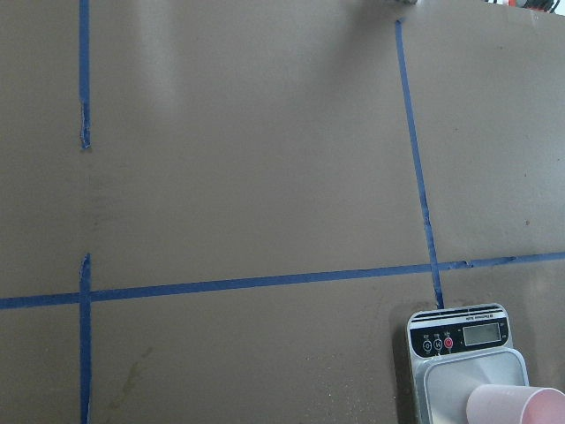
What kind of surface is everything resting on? It's a plain, flat, brownish-grey surface, like a tabletop.
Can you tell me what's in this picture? A small digital scale with a pink cup lying on its side on it sits at the lower right of a plain surface marked with blue lines.
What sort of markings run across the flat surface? Straight blue lines
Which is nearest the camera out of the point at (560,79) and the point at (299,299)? the point at (299,299)
